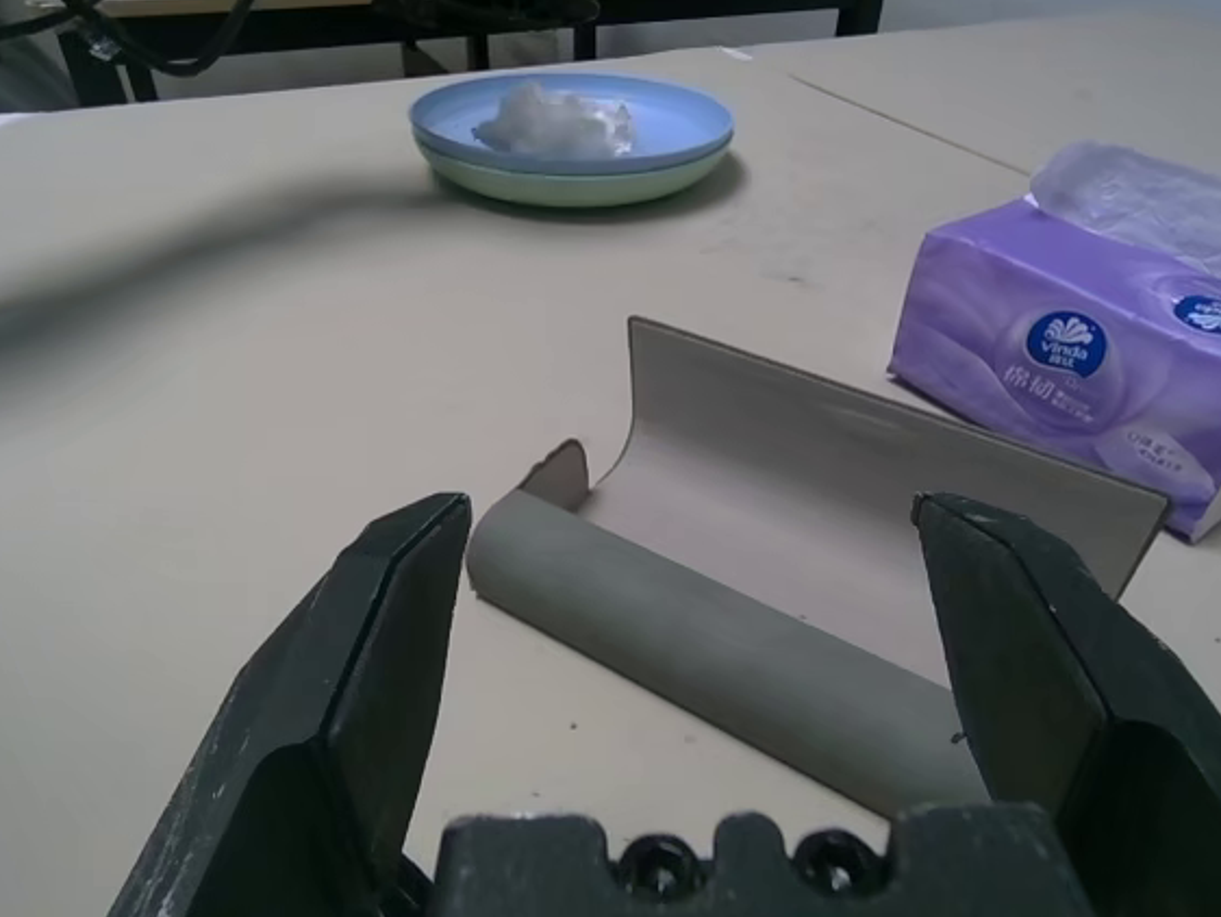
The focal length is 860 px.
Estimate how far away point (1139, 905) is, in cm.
7.5
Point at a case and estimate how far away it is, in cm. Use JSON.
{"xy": [791, 531], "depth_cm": 26.8}
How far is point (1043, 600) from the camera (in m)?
0.091
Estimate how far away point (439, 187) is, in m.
0.505
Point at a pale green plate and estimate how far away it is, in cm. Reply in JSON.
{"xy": [574, 181], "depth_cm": 44.8}
